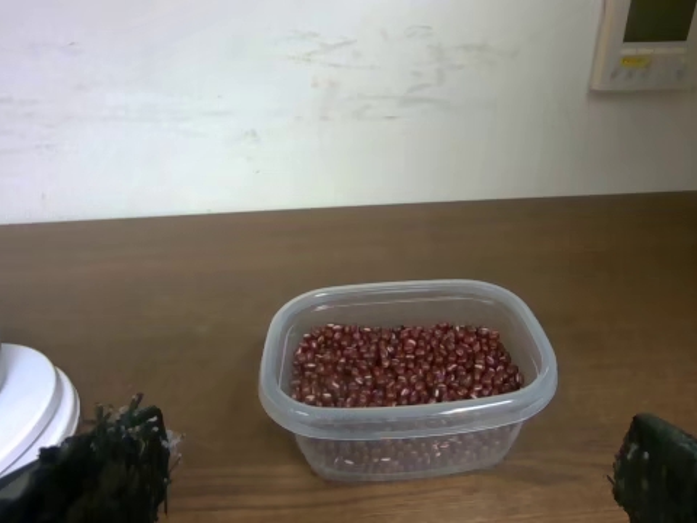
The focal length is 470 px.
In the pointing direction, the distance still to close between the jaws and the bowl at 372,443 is 10.9 cm.
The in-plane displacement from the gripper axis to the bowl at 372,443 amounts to 1.5 cm left and 11.5 cm down.
